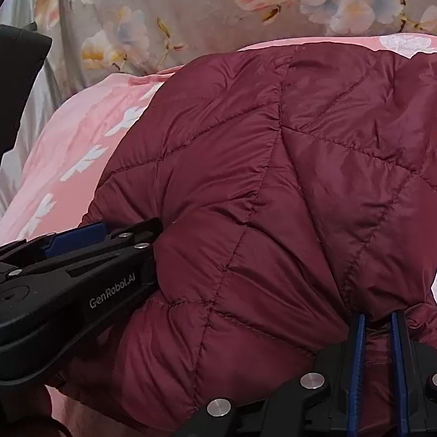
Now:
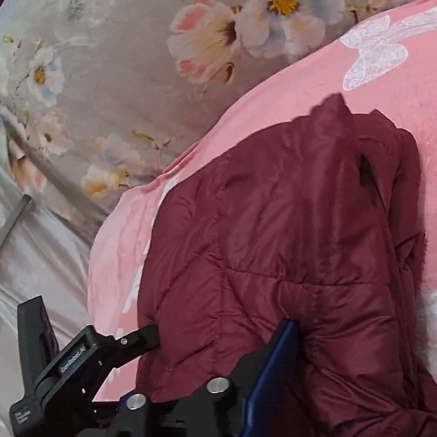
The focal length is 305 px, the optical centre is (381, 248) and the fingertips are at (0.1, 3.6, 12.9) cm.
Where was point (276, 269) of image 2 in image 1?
[347, 140]
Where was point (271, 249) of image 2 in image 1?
[346, 125]
